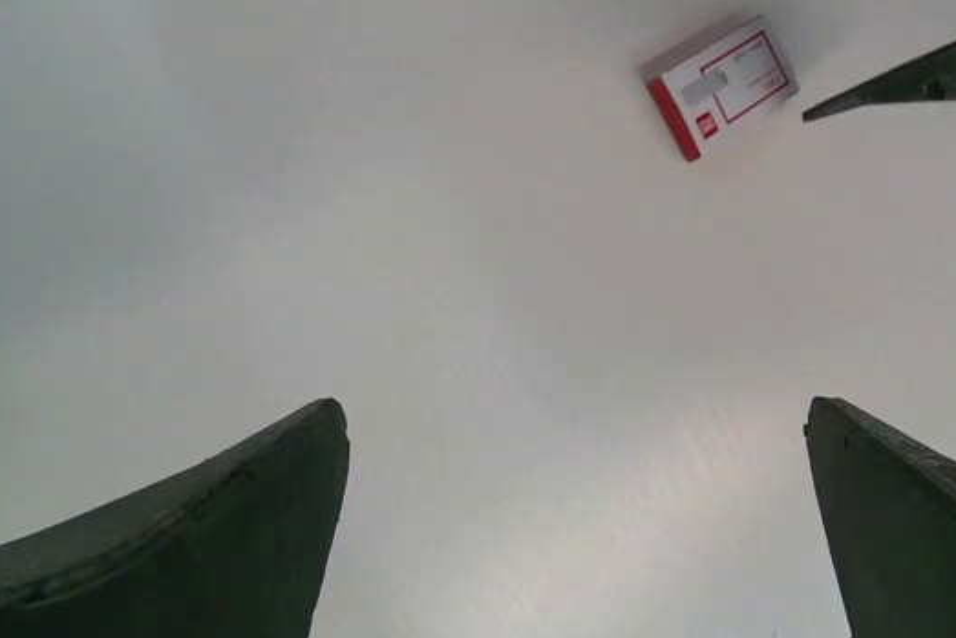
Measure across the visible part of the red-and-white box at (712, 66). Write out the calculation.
Real size ≈ 4.5 cm
Edges: (694, 35), (743, 121)
Size in the image = sqrt((743 - 694)^2 + (121 - 35)^2) = 99 px
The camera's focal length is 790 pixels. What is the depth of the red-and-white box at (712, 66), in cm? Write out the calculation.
Depth = focal length * real size / size in the image = 790 * 4.5 / 99 = 35.9 cm
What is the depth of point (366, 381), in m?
0.273
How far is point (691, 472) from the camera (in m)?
0.334
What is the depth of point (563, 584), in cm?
30.3
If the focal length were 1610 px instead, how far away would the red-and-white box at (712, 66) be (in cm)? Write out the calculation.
Depth = focal length * real size / size in the image = 1610 * 4.5 / 99 = 73.2 cm
